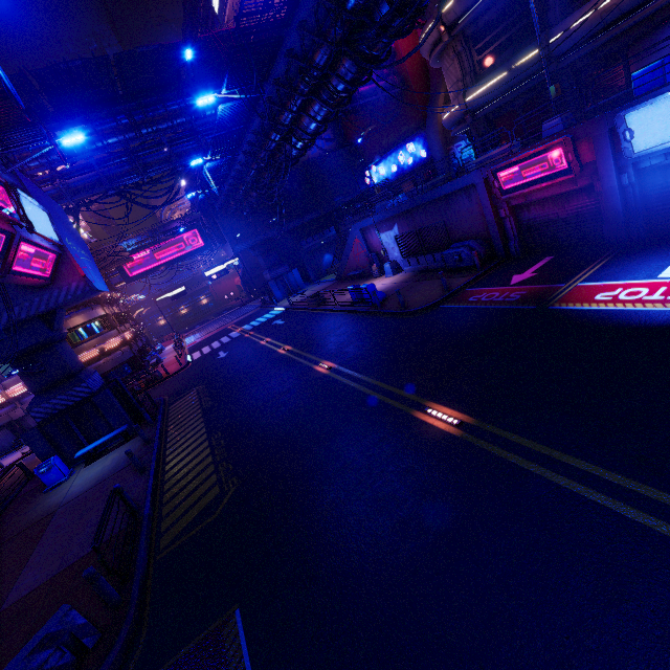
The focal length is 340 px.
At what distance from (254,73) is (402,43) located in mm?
28544

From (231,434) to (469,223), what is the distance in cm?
1649

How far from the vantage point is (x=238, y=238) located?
36.6m

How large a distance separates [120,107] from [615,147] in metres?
28.8

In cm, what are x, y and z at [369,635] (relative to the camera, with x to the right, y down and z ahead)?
(49, 435, 484)

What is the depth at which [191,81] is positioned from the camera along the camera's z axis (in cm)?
2438

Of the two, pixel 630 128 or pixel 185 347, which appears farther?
pixel 185 347

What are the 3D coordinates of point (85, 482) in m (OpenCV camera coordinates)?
(-10.89, 6.42, 14.62)

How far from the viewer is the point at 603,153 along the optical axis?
12195mm

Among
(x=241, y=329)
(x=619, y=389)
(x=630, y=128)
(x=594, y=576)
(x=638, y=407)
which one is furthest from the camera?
(x=241, y=329)

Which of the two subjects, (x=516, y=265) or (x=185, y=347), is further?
(x=185, y=347)

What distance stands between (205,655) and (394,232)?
24.0 m

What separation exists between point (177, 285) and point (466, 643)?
8293 centimetres

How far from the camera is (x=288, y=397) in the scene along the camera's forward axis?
13.9 metres

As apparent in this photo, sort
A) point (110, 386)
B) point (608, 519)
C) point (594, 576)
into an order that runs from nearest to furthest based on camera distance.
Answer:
point (594, 576), point (608, 519), point (110, 386)

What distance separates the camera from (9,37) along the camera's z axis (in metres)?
69.2

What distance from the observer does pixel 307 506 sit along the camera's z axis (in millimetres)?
7746

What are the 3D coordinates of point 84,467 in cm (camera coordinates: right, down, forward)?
(-1231, 650, 1645)

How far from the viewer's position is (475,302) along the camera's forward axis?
1447 centimetres

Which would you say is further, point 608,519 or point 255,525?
point 255,525

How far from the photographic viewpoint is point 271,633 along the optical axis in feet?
17.9

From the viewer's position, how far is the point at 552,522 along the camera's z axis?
5.15 meters

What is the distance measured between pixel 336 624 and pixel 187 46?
285 ft
